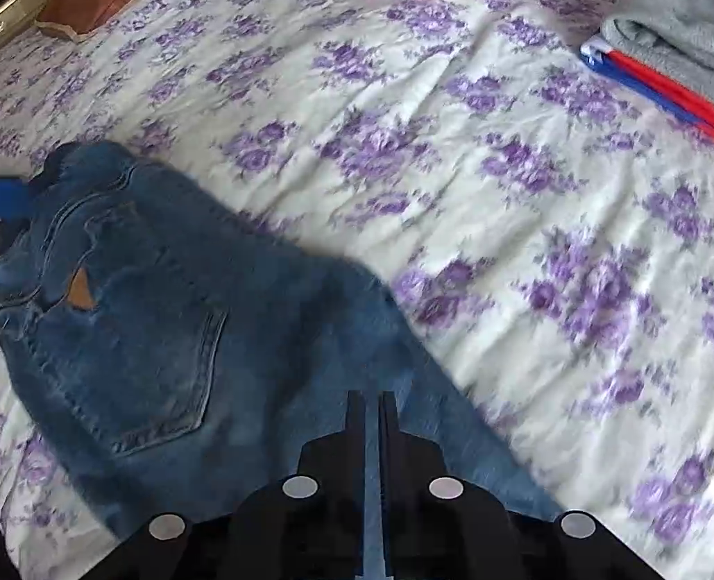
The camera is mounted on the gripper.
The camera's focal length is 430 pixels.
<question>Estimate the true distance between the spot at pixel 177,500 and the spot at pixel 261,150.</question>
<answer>0.212 meters</answer>
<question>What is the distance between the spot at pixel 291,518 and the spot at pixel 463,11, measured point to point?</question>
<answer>0.396 meters</answer>
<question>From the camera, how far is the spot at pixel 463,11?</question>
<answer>0.316 meters</answer>
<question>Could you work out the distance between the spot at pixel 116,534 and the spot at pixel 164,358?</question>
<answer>0.091 meters</answer>
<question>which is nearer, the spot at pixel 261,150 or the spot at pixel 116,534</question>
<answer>the spot at pixel 116,534</answer>
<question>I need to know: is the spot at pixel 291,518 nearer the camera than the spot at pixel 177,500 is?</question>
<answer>yes</answer>
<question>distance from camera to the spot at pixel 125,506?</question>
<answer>0.160 meters</answer>
